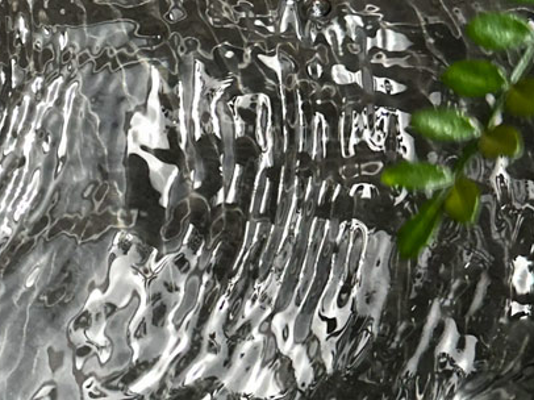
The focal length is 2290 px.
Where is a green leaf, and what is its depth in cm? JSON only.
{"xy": [416, 176], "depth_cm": 76.3}
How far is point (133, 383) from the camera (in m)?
0.830
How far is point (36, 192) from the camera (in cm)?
88.0
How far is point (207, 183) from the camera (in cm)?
88.0
